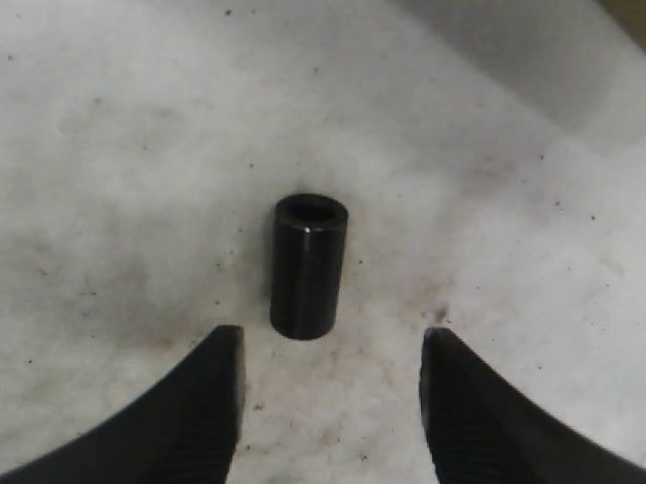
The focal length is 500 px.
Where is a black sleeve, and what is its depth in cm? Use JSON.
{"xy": [308, 265], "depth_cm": 11.9}
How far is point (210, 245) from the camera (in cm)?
12.9
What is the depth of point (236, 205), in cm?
12.5
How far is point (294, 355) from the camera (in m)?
0.159
